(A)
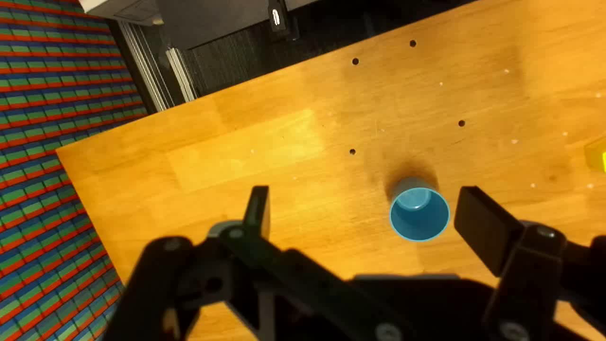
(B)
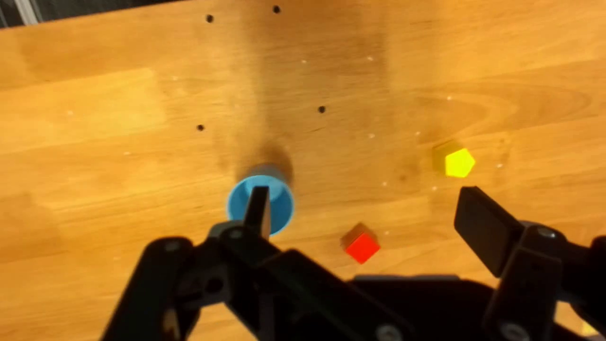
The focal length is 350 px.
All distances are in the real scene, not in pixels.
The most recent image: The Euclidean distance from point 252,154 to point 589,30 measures 48.6cm.
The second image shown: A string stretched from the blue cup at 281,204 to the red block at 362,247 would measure 14.7cm.
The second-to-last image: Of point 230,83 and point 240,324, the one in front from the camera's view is point 240,324.
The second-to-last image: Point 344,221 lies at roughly 60.5cm from the camera.
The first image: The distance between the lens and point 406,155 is 55.3cm.
